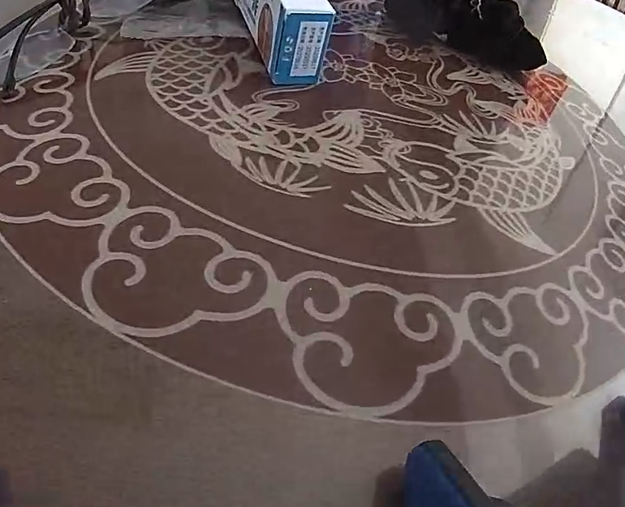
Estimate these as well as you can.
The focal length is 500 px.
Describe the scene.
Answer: A brown surface is decorated with a large round design of fish and curling, cloud-like swirls in pale lines. Near the top are a small box, a dark object, and some clear plastic with black cables at the left. Part of a gripper shows at the bottom right.
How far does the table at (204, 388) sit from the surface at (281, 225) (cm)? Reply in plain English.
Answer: It comes to 6.4cm.
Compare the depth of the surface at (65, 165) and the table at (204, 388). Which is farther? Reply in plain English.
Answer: Probably the surface at (65, 165).
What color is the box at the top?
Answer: The box is blue and white.
